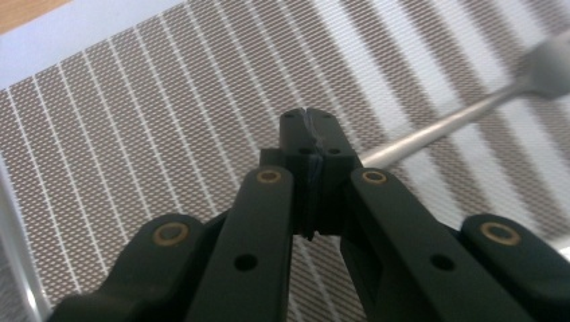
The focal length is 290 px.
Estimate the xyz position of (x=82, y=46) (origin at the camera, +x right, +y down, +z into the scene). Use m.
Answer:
(-0.087, -0.049, 0.125)

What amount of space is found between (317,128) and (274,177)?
2.5 cm

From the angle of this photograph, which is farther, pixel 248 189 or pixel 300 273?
pixel 300 273

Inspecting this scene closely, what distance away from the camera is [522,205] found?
0.359ft

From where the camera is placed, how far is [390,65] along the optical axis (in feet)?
0.39

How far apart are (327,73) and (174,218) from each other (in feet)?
0.27

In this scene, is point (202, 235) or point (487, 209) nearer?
point (202, 235)

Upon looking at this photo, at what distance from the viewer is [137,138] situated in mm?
118

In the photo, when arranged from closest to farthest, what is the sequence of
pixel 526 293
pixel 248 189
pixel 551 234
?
pixel 526 293, pixel 248 189, pixel 551 234

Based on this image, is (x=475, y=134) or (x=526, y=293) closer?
(x=526, y=293)

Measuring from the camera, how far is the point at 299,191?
0.281ft

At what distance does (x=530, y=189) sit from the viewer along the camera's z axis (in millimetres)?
110

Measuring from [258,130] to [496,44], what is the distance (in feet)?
0.34

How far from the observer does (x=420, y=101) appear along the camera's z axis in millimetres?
116

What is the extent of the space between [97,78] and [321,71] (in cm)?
9.5

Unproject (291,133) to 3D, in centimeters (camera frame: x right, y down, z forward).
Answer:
(0.2, -0.9, 9.3)

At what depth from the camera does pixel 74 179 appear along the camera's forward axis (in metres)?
0.12

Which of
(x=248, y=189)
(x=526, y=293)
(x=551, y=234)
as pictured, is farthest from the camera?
(x=551, y=234)

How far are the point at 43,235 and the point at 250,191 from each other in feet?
0.32

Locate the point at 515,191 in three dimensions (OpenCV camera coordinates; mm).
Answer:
(89, 12, 110)

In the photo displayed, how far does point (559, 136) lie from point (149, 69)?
0.547 ft

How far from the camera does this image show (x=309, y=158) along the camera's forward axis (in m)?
0.08

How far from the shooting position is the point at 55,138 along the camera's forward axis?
119 millimetres
